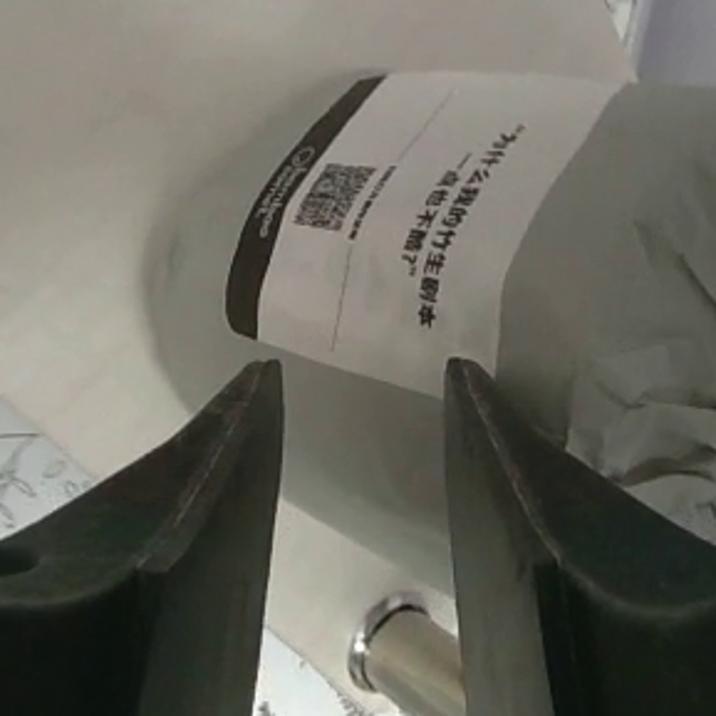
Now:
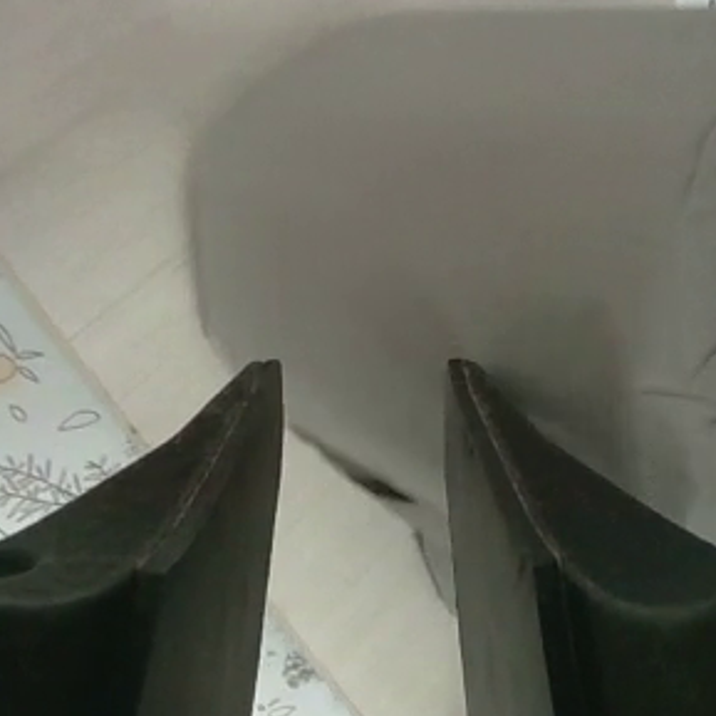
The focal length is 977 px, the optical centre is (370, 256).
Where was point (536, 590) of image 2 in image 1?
on the gripper
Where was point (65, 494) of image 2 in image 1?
out of view
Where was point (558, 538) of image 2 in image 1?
on the gripper
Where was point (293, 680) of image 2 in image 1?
hidden
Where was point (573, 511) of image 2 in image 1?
on the gripper
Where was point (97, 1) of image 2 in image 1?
out of view
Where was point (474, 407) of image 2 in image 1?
on the gripper
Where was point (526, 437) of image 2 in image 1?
on the gripper
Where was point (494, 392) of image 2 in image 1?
on the gripper
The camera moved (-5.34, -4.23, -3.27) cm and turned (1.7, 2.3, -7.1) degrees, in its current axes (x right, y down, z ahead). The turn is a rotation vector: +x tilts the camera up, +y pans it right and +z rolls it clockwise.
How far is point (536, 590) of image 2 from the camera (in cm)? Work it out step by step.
Match in image 1: it moves with the camera, so can't triangulate
Estimated depth ≈ 6.5 cm
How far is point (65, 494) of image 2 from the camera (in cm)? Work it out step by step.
Match in image 1: out of view, so can't triangulate
Estimated depth ≈ 27.5 cm
